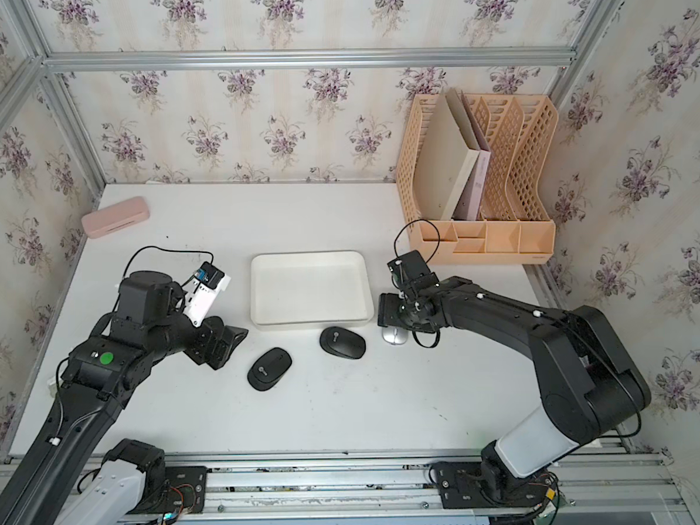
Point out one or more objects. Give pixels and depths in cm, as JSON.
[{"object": "pink folder", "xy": [469, 207], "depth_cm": 100.2}, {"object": "beige folder", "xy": [447, 149], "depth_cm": 100.3}, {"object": "pink pencil case", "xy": [106, 219], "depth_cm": 111.5}]
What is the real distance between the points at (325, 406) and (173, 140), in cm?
77.5
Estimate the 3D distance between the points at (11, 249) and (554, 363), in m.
0.968
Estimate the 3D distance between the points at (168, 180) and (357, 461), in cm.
87.9
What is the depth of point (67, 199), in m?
1.104
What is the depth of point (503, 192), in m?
1.090
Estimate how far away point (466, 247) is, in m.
1.032
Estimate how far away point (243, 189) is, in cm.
126.1
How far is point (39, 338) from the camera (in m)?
0.967
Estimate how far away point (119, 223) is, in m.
1.110
